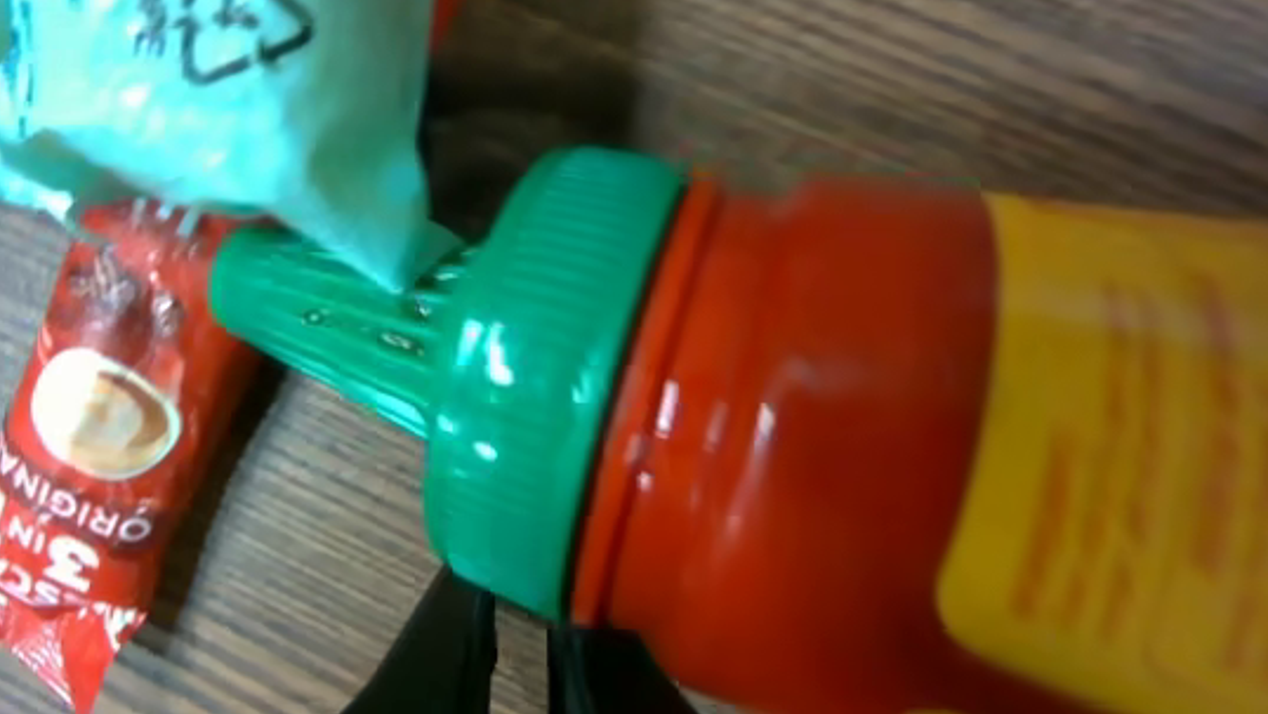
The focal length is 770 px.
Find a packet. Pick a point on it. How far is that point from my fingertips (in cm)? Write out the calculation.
Where the fingertips would meet: pixel (518, 578), depth ≈ 9.5 cm
Packet: pixel (38, 571), depth ≈ 10.2 cm
Ahead = object depth - fingertip depth = 10.2 - 9.5 = 0.7 cm
Right of the fingertips ≈ -6.5 cm
Down from the fingertips ≈ 0.2 cm
Total distance = sqrt(ahead^2 + right^2 + down^2) = sqrt(0.7^2 + (-6.5)^2 + 0.2^2) = 6.5 cm
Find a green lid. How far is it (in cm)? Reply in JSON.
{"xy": [477, 357], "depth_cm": 6.2}
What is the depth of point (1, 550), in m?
0.10
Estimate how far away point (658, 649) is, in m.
0.06
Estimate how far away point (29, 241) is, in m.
0.10
